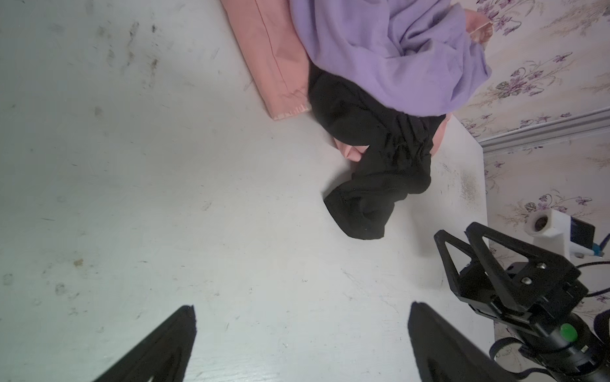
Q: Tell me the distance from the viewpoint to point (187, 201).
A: 17.7 centimeters
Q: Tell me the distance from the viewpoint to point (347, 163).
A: 29.6 centimeters
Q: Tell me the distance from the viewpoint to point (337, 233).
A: 27.3 centimeters
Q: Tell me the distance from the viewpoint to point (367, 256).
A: 30.2 centimeters
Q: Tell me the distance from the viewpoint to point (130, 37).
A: 16.6 centimeters
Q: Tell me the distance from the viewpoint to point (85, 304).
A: 13.7 centimeters
